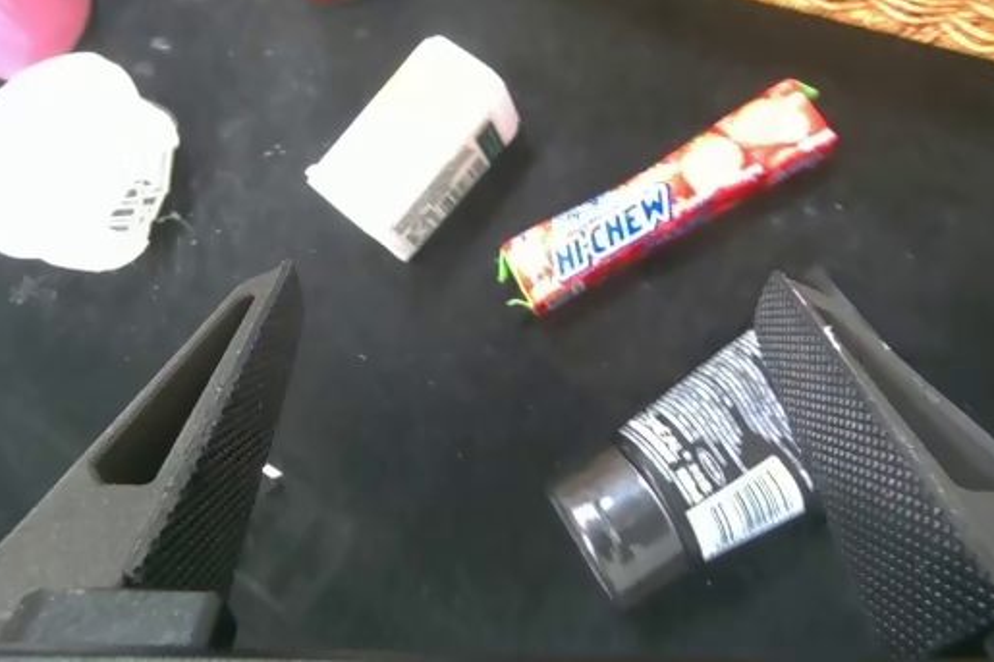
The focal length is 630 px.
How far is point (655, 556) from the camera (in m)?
0.186
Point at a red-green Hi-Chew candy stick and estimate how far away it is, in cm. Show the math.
Pixel: (771, 139)
Edges: (516, 279), (816, 112)
Apparent span = √((816 − 516)² + (279 − 112)²) = 343 px
Real span ≈ 12.5 cm
Distance from the camera = focal length × real span / apparent span = 630 × 12.5 / 343 = 23.0 cm
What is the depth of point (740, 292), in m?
0.236
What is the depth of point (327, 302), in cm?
28.0
